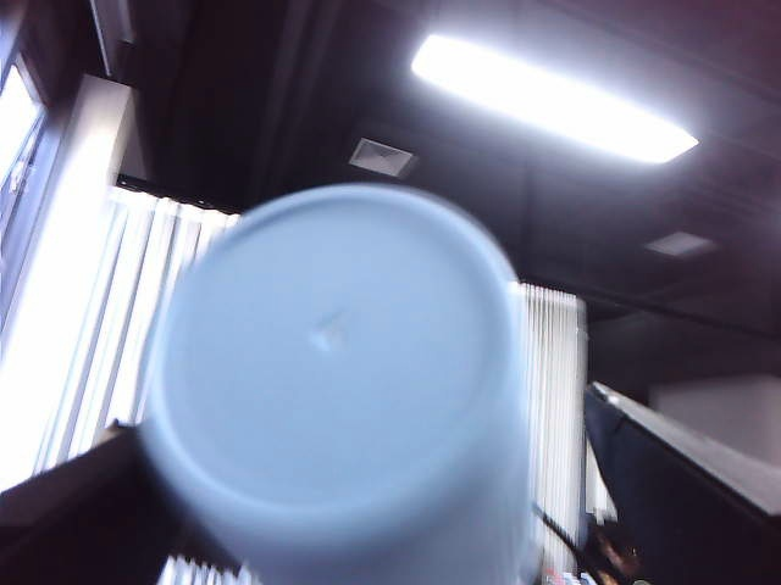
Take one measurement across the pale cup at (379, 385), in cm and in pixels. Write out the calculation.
Actual span ≈ 5.9 cm
Opposite edges: (148, 385), (526, 385)
Span in the image = 526 - 148 = 378 px
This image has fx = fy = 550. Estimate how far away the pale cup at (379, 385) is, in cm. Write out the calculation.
Distance from the camera = focal length · actual span / span in the image = 550 · 5.9 / 378 = 8.6 cm
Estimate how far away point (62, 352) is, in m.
2.46
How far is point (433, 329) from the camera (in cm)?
8.7
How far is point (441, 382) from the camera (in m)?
0.08
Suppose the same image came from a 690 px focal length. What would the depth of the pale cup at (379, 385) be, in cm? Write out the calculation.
Distance from the camera = focal length · actual span / span in the image = 690 · 5.9 / 378 = 10.8 cm
